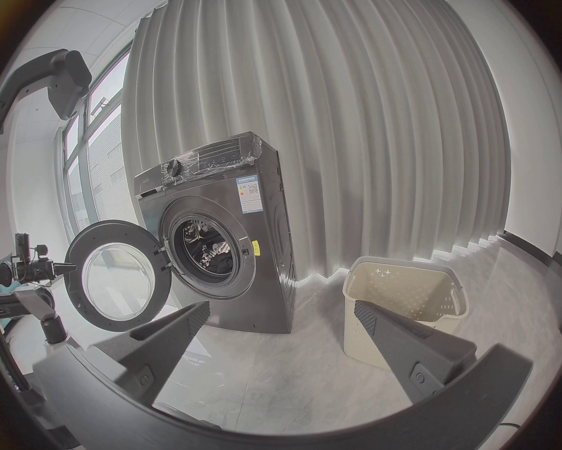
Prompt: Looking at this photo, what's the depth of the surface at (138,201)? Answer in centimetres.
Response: ~53.5 centimetres.

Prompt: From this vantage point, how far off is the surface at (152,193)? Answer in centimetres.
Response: ~50.7 centimetres.

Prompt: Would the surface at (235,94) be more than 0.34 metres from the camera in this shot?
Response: Yes.

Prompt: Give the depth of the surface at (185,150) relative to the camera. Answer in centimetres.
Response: ~83.7 centimetres.

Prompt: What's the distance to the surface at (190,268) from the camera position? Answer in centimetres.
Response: ~63.4 centimetres.

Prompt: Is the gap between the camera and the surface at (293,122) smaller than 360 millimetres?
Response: No.

